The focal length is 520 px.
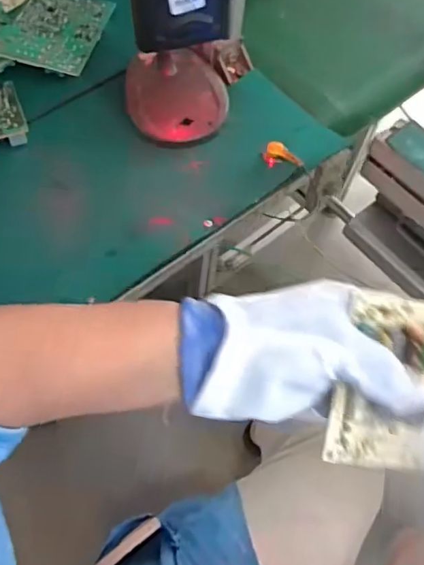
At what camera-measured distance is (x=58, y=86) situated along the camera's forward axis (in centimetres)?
51.9

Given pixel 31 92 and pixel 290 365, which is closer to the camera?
pixel 290 365

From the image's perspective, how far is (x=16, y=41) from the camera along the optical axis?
51.5cm

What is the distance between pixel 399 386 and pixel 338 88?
0.385 metres

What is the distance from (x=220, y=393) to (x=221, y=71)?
38.5cm

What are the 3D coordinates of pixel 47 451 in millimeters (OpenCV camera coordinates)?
(-369, 366, 1198)

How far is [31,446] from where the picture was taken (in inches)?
47.20

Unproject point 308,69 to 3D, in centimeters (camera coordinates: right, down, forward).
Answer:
(10.9, -24.3, 57.4)

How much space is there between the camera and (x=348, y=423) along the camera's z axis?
12.84 inches

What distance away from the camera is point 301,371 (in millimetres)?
281

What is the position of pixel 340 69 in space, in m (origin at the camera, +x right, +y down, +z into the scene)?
(0.145, -0.244, 0.579)

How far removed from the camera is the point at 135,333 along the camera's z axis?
30.4 centimetres

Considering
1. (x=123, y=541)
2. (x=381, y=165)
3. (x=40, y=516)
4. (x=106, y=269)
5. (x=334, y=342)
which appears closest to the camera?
(x=334, y=342)

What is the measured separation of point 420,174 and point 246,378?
1.005 feet

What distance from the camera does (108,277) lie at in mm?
451

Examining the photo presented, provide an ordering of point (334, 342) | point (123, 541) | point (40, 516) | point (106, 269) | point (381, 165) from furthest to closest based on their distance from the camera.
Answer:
point (40, 516) → point (123, 541) → point (381, 165) → point (106, 269) → point (334, 342)

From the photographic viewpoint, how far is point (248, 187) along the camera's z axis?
1.653 feet

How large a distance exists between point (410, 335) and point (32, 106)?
0.409 metres

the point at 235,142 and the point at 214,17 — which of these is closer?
the point at 214,17

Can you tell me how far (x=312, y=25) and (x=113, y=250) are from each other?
378 millimetres

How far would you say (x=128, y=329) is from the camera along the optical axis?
30.3cm

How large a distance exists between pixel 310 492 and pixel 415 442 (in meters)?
0.343

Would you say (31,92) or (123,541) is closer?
(31,92)
